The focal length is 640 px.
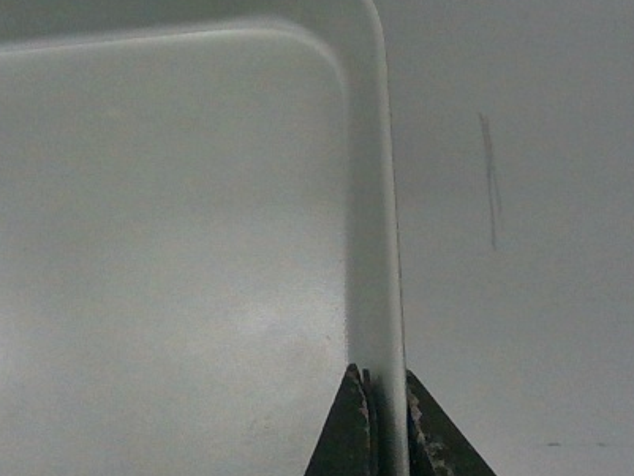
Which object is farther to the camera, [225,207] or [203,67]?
[203,67]

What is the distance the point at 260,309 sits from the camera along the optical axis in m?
0.114

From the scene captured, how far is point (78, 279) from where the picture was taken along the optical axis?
0.120 meters

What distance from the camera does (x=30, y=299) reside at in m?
0.119

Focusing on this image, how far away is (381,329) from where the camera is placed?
88 millimetres

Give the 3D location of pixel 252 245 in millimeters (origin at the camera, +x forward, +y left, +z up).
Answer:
(121, 12, -1)

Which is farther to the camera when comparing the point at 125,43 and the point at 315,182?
the point at 125,43

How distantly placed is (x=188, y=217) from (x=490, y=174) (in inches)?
41.31

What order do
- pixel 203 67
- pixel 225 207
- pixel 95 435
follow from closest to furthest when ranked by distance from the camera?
pixel 95 435
pixel 225 207
pixel 203 67

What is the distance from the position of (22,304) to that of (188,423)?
0.041m

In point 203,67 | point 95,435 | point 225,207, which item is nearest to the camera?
point 95,435

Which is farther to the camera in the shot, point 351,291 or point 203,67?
point 203,67

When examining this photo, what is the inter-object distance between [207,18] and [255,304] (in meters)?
0.067

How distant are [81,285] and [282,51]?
6.6 cm

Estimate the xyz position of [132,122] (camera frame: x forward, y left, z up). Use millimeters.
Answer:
(139, 41, 25)

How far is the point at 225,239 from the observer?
12.2 cm

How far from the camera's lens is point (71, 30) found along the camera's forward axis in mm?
148

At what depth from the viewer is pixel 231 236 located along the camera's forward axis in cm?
12.3

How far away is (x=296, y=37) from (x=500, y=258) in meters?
0.944

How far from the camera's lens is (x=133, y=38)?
0.148 m

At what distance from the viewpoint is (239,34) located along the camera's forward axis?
14.3cm

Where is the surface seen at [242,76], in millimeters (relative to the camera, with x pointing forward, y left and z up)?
(143, 17, 37)
